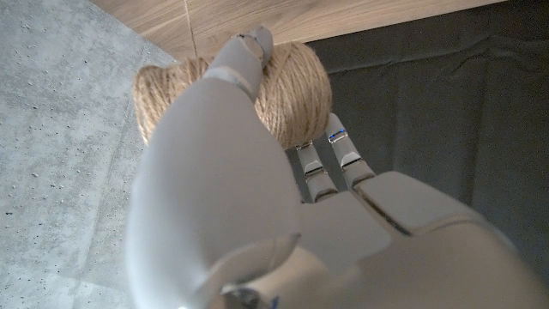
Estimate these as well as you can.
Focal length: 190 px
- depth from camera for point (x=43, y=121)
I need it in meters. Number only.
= 0.504
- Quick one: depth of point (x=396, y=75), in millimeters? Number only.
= 340
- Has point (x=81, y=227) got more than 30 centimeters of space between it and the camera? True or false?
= true
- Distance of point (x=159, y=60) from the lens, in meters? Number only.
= 0.708
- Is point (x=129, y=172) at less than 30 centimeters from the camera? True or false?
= false
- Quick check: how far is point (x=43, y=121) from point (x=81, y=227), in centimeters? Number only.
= 29.7
